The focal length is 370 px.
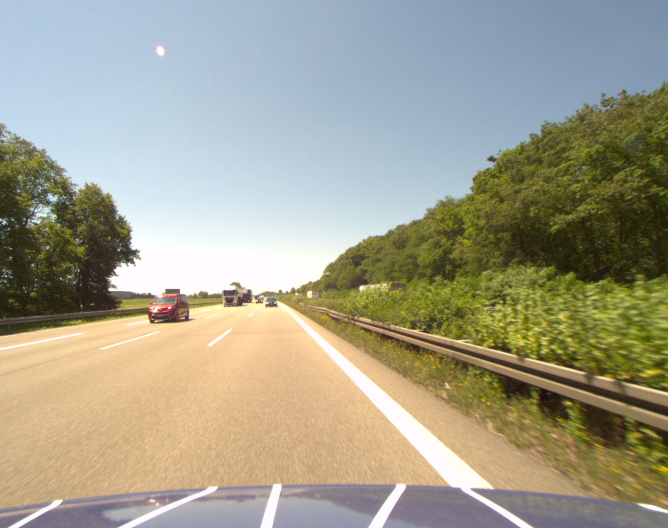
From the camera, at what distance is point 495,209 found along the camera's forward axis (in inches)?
1964

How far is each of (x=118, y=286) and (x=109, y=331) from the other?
30.5m

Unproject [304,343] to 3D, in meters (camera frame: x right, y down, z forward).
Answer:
(-1.09, 2.74, 12.33)

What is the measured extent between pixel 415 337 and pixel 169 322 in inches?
783

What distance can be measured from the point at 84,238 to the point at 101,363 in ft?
119

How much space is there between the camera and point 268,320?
23.4 meters

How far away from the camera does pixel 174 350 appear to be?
426 inches

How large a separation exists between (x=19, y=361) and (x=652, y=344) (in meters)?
13.0

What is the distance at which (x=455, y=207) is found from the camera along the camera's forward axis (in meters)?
80.8

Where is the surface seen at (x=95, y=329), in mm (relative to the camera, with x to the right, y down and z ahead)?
(-13928, 3778, 19156)

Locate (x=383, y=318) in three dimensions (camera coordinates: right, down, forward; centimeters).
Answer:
(127, 150, 1008)

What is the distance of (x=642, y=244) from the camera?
41059mm

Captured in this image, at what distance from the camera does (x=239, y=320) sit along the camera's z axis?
78.7ft

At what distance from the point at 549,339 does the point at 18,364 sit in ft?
38.7

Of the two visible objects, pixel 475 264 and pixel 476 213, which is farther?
pixel 475 264

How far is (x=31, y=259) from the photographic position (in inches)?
1016

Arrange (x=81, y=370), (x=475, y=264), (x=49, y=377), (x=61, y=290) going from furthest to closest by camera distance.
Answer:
(x=475, y=264)
(x=61, y=290)
(x=81, y=370)
(x=49, y=377)

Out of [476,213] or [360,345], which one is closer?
[360,345]

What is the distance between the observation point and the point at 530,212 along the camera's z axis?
5125 cm

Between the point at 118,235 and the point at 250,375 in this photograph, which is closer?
the point at 250,375

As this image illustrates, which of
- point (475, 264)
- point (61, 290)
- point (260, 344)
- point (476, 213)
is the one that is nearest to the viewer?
point (260, 344)

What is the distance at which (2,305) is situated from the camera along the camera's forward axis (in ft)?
81.2

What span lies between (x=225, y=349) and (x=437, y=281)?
5373 cm
